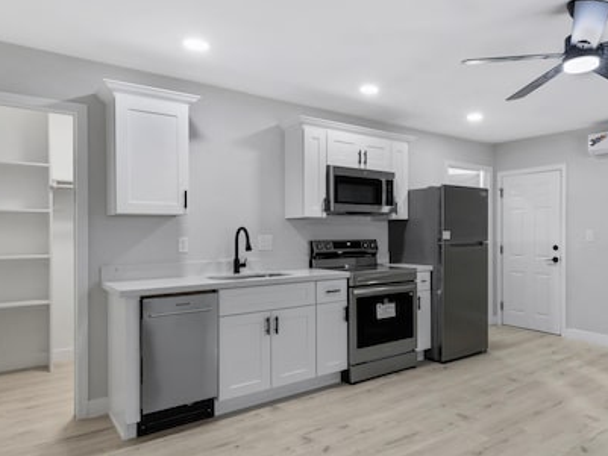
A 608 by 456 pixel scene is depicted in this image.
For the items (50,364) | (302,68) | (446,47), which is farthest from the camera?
(50,364)

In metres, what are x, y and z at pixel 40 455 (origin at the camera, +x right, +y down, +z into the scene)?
(-1.47, 1.30, 2.78)

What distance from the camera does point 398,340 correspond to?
3.98 m

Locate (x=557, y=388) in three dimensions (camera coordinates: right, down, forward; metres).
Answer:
(2.01, 1.27, 3.31)

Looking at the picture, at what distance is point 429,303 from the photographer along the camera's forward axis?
13.9 feet

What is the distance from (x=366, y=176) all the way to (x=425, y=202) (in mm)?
678

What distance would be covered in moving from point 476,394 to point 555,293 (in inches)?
97.4

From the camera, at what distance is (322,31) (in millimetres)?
2793

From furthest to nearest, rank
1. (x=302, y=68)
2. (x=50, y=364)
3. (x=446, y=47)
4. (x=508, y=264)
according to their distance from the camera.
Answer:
(x=508, y=264) → (x=50, y=364) → (x=302, y=68) → (x=446, y=47)

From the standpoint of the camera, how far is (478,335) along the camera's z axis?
436 cm

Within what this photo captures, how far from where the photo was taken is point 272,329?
3350 mm

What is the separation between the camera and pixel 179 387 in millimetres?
3002

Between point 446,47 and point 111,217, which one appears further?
point 111,217

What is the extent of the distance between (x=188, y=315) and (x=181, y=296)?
0.14 meters

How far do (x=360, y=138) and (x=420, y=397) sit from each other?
2336mm

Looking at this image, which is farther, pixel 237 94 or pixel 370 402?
pixel 237 94

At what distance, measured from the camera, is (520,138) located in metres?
5.49

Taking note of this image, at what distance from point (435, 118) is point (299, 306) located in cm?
254

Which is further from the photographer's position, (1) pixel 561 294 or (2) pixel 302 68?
(1) pixel 561 294

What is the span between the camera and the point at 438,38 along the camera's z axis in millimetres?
2776

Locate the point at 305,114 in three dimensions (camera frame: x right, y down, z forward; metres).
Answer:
(0.04, -1.05, 4.33)

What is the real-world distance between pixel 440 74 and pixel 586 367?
2910 mm

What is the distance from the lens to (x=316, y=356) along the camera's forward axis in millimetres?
3535
